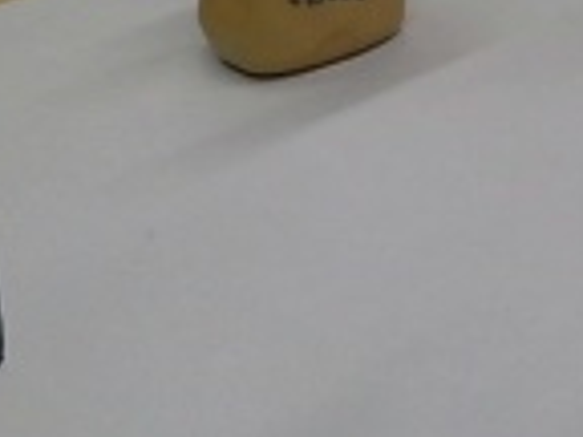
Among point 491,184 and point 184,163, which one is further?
point 184,163

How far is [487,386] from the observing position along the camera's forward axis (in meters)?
0.204

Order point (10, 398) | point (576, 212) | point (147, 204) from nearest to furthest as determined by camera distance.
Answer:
point (10, 398) < point (576, 212) < point (147, 204)

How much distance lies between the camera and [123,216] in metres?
0.280

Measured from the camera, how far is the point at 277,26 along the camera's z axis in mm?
325

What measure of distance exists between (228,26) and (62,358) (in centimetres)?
15.3

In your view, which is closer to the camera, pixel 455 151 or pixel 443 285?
pixel 443 285

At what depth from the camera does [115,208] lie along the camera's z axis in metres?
0.283

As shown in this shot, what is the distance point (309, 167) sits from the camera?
0.946ft

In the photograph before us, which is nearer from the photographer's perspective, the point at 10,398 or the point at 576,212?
the point at 10,398

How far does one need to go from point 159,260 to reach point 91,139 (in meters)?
0.083

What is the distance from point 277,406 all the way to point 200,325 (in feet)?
0.122

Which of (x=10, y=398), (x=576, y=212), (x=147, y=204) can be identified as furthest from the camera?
(x=147, y=204)

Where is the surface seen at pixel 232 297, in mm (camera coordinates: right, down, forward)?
(-15, 21, 242)

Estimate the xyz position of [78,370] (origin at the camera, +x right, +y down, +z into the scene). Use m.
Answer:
(-0.053, 0.038, 0.227)

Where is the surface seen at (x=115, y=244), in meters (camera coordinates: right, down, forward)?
(-0.052, 0.008, 0.268)

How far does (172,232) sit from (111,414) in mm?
70

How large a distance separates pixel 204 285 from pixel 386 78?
124mm

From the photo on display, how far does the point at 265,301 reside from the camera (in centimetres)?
23.8

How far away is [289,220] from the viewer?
0.267 m

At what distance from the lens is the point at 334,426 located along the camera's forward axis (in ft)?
0.660

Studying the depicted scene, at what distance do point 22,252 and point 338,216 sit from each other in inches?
3.76

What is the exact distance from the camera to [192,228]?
270 millimetres
